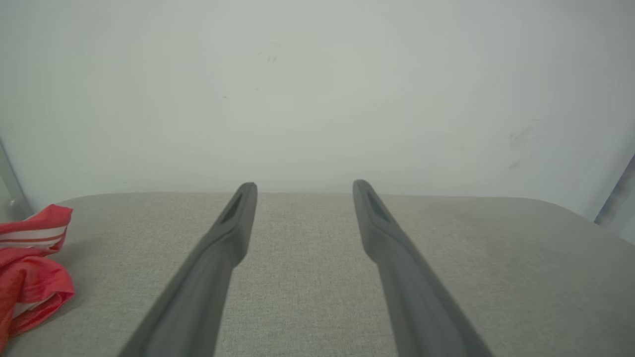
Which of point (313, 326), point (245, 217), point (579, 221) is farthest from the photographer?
point (579, 221)

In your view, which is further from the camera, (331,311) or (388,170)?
(388,170)

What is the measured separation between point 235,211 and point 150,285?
25.0 centimetres

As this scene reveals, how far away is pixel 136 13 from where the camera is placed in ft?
1.56

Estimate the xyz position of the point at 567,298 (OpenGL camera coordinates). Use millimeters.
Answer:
(313, -159, -281)

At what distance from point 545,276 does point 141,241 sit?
0.55 metres

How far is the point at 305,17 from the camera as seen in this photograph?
51.9 cm

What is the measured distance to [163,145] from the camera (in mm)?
585

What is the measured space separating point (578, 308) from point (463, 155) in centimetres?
49.4

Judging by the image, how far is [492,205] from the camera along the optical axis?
0.51 meters

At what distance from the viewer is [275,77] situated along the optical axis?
557mm

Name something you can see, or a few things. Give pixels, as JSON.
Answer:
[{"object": "garment", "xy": [30, 273]}]

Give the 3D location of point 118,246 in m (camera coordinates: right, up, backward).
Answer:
(-0.257, -0.098, -0.306)

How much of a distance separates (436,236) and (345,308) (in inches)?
8.00

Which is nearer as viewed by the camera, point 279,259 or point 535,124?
point 279,259

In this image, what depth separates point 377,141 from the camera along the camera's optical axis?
0.65m

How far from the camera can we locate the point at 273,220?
0.38 m

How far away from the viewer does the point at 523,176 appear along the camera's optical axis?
758mm
